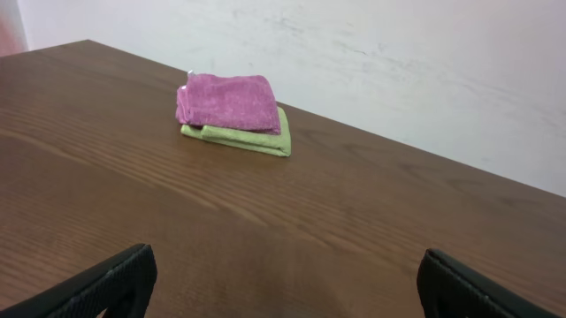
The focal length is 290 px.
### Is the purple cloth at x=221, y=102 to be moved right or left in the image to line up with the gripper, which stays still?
Right

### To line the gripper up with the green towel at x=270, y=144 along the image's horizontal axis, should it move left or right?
Left

